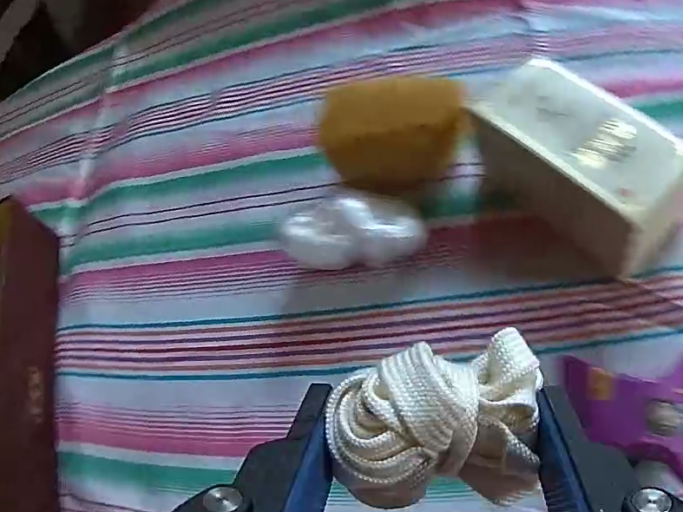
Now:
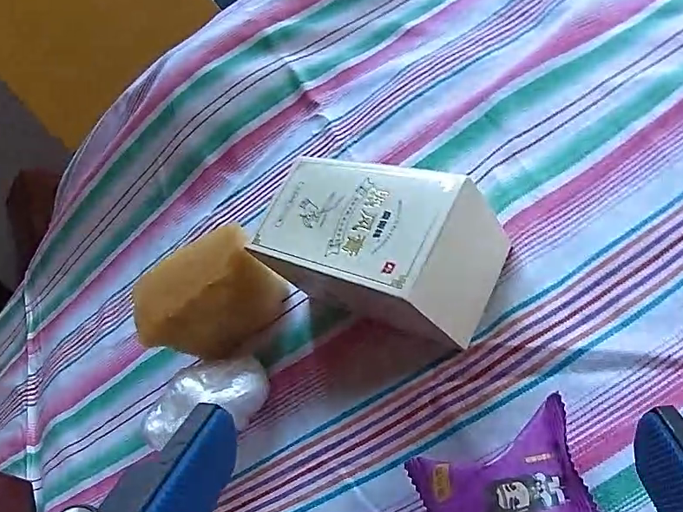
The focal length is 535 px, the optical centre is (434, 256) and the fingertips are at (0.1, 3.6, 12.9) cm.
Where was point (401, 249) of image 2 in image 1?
[639, 182]
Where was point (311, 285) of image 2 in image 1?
[507, 167]
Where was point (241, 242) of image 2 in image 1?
[460, 100]
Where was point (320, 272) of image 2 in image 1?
[552, 166]
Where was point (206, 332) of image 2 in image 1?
[384, 164]
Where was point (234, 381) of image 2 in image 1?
[398, 220]
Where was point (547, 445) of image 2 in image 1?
out of view
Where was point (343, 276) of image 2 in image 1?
[577, 179]
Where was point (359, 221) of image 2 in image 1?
[602, 140]
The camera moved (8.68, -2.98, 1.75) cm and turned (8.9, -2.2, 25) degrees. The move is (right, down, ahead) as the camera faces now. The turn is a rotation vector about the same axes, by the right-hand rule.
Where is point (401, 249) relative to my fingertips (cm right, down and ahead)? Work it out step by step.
Same point in image 1: (639, 182)
Lens distortion: small
Corrected for the turn = (639, 182) rotated by (-8.9, 2.2, -25) degrees = (625, 179)
Disparity in x = 625 - 401 = 224 px
Pixels from centre = 625 - 434 = 191 px
Depth = (focal length · move right - pixels from centre · move ahead) / disparity = (535 · 8.68 - 191 · 1.75) / 224 = (4643.8 - 334.25) / 224 = 4309.55 / 224 = 19.2 cm
Right of the camera = (x - centre x) · depth / focal length = (401 - 434) · 19.2 / 535 = -1.2 cm
Down from the camera = (y - centre y) · depth / focal length = (249 - 256) · 19.2 / 535 = -0.3 cm
From the fingertips = (right, down, depth) - fingertips = (-1.2, -0.3, 19.2) - (0.1, 3.6, 12.9) = (-1.3, -3.9, 6.3) cm
Between the fingers? no
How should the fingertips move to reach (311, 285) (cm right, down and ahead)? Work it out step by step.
Same point in image 1: (507, 167)
Lens distortion: small
Corrected for the turn = (507, 167) rotated by (-8.9, 2.2, -25) degrees = (500, 222)
Disparity in x = 500 - 311 = 189 px
Pixels from centre = 500 - 434 = 66 px
Depth = (focal length · move right - pixels from centre · move ahead) / disparity = (535 · 8.68 - 66 · 1.75) / 189 = (4643.8 - 115.5) / 189 = 4528.3 / 189 = 24.0 cm
Right of the camera = (x - centre x) · depth / focal length = (311 - 434) · 24.0 / 535 = -5.5 cm
Down from the camera = (y - centre y) · depth / focal length = (285 - 256) · 24.0 / 535 = 1.3 cm
From the fingertips = (right, down, depth) - fingertips = (-5.5, 1.3, 24.0) - (0.1, 3.6, 12.9) = (-5.6, -2.3, 11.1) cm
Between the fingers? no
